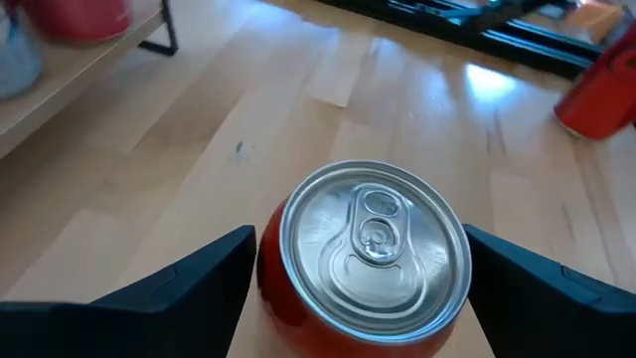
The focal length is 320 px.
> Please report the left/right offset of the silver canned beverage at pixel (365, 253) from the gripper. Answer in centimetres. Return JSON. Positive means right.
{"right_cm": 0.2}
